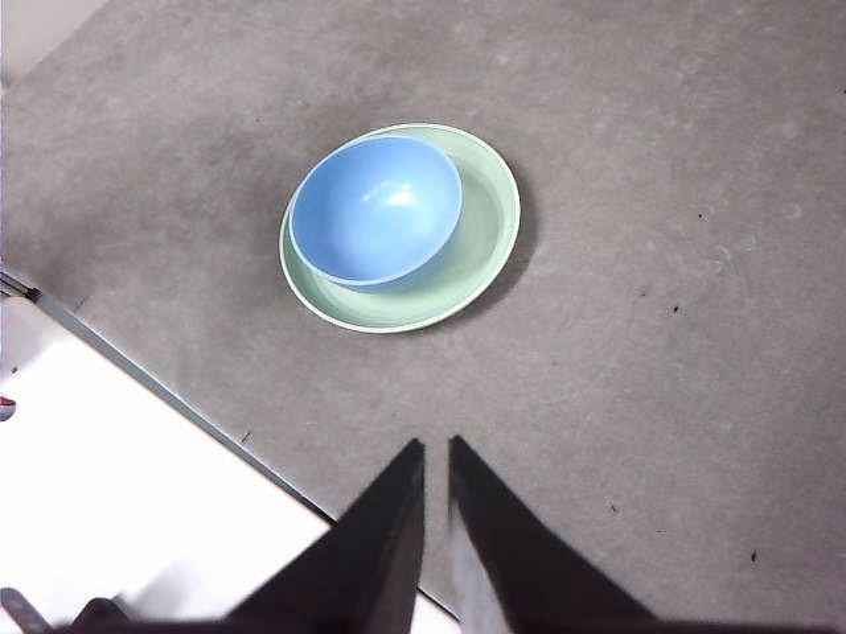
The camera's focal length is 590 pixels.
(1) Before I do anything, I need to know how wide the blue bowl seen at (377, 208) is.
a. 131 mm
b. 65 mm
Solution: a.
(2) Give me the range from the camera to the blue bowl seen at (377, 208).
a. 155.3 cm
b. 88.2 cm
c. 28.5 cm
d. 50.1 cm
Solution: d.
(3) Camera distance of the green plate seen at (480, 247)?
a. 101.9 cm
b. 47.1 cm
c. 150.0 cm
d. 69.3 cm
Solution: b.
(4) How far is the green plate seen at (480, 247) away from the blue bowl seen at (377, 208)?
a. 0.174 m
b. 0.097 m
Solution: b.
